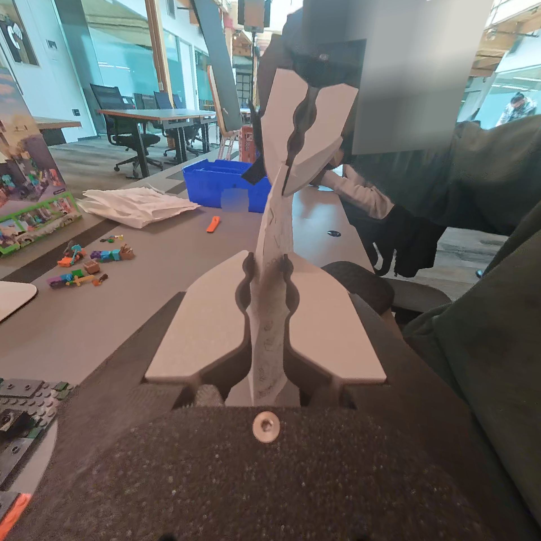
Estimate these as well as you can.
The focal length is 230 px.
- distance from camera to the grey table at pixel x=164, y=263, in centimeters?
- I'd estimate 41.9 centimeters.
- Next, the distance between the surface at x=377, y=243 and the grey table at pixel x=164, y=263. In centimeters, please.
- It's about 94.1 centimeters.
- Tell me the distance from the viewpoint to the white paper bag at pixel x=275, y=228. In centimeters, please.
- That's 13.1 centimeters.
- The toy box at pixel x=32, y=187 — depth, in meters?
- Close to 0.434 meters.
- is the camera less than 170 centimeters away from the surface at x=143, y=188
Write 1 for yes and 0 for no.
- 1
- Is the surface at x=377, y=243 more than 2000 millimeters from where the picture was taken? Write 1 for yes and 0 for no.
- 0
